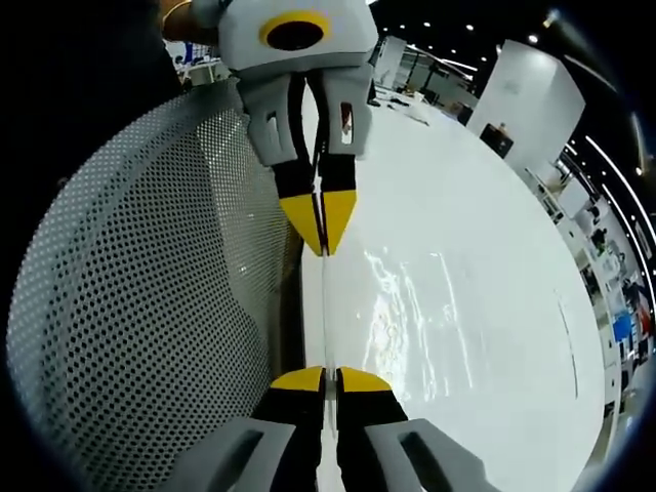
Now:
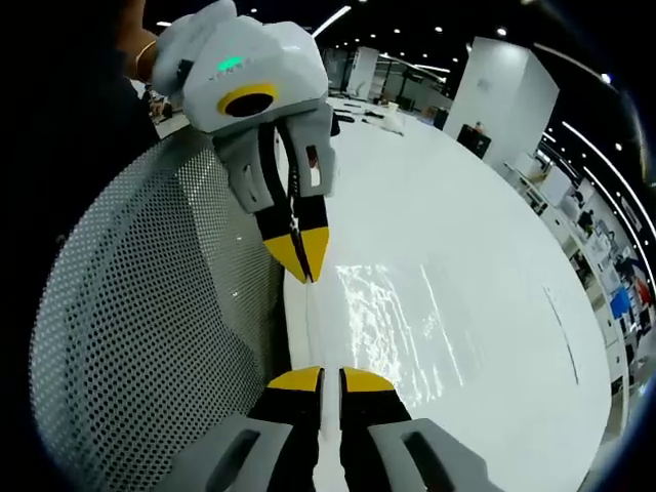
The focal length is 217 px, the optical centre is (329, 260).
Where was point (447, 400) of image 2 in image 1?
[454, 402]
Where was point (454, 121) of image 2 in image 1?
[478, 119]
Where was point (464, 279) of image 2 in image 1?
[481, 276]
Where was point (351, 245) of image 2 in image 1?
[370, 226]
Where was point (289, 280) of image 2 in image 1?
[306, 257]
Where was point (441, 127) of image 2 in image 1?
[464, 123]
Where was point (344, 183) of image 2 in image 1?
[367, 164]
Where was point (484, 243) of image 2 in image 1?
[502, 242]
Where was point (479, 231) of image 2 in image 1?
[498, 229]
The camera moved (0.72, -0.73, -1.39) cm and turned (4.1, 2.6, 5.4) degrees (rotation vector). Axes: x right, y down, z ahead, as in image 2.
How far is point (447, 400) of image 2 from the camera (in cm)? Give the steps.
In image 1: (454, 402)
Lens distortion: too large to triangulate
Estimated depth: about 16.7 cm
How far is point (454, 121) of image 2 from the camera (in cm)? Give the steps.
In image 1: (478, 119)
Lens distortion: too large to triangulate
Estimated depth: about 199.6 cm
